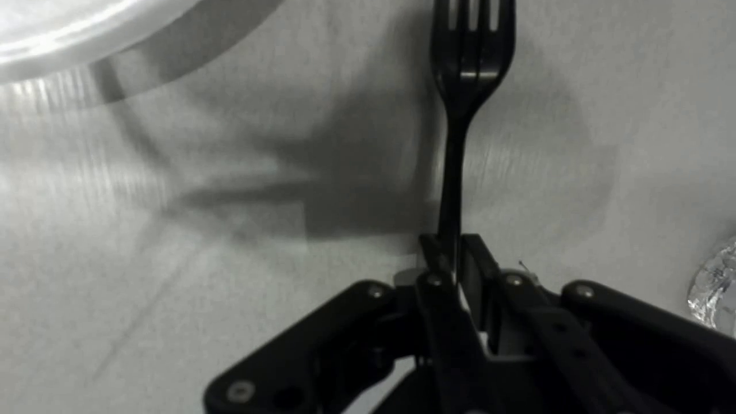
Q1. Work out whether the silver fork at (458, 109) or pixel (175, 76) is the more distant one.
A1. the silver fork at (458, 109)

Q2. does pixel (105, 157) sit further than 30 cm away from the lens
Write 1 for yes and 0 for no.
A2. 0

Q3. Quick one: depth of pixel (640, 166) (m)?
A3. 0.213 m

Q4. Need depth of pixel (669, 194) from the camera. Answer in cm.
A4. 22.7 cm

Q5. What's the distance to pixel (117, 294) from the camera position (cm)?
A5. 15.4 cm

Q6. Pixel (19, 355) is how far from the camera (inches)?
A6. 6.0 in

